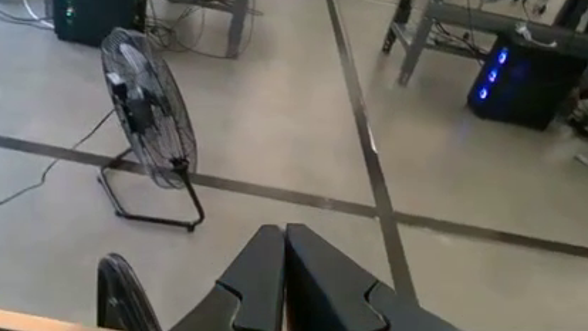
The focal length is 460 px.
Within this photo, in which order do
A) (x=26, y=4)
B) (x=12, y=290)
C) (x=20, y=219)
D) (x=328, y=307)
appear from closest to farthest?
1. (x=328, y=307)
2. (x=12, y=290)
3. (x=20, y=219)
4. (x=26, y=4)

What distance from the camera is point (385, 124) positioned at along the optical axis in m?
2.670

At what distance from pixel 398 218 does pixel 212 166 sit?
0.801m

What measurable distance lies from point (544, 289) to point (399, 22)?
7.613ft

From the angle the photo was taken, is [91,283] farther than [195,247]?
No

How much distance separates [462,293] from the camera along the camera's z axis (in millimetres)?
1700

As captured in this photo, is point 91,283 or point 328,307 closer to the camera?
point 328,307

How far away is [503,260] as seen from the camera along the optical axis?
1.926 meters

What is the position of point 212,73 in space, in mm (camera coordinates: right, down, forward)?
(-480, -538, 2642)

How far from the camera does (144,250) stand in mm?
1440

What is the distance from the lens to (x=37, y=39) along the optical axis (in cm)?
244.8

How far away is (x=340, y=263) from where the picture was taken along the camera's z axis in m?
0.082

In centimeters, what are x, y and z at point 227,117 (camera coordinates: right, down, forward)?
(-33.4, -24.1, 227.8)

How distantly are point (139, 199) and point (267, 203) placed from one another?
0.490 meters

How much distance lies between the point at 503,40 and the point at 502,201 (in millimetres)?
1170

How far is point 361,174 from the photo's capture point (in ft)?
7.111

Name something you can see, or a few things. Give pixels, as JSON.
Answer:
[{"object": "wire-caged floor fan", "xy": [148, 118]}]

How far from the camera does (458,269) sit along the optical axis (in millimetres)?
1806
